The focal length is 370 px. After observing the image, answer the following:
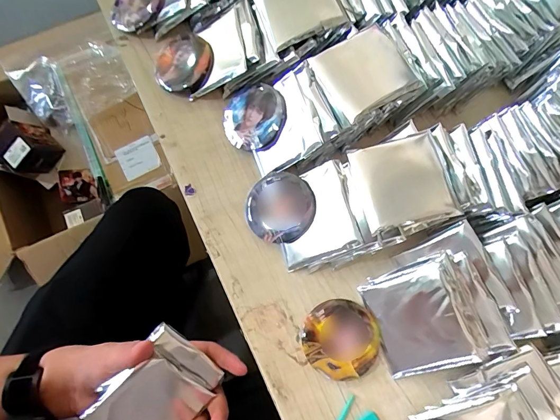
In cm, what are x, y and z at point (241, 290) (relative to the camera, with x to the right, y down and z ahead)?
(-3.9, 8.1, 37.5)

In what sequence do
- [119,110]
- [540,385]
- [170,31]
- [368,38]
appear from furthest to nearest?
[119,110] > [170,31] > [368,38] > [540,385]

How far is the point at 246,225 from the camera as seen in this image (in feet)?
1.293

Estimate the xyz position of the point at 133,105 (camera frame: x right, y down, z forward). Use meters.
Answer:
(-0.394, -0.282, 0.998)

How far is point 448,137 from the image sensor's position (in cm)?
37.0

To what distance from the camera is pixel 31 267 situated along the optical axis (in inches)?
36.33

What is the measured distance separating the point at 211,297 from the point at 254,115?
779 millimetres

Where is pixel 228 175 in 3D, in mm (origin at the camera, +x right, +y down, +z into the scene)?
(-57, -38, 417)

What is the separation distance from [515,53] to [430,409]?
0.360 meters

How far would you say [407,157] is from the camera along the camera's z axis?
37.8 cm

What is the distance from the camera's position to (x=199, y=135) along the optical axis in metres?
0.420

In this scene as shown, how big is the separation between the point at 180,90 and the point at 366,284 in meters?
0.301

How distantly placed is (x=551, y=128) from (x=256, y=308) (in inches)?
13.03

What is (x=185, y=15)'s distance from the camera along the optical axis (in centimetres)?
45.7

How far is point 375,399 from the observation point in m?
0.348

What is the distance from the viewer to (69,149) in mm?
1069

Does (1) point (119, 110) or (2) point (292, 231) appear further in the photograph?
(1) point (119, 110)

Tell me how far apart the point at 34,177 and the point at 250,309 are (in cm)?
95.6

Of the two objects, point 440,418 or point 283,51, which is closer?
point 440,418

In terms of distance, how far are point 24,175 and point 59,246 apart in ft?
0.853

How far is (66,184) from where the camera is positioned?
1.015 meters

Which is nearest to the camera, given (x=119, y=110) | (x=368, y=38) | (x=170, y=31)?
(x=368, y=38)

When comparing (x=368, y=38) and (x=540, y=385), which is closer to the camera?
(x=540, y=385)
